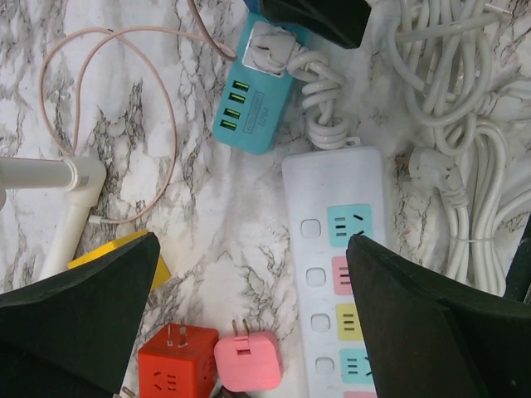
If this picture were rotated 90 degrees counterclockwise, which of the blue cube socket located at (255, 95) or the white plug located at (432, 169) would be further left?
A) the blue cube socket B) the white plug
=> A)
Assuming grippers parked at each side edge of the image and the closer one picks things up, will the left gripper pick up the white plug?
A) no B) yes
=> A)
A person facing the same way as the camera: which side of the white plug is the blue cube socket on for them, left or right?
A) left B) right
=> A)
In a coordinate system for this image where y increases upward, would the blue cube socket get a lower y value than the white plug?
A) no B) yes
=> A)
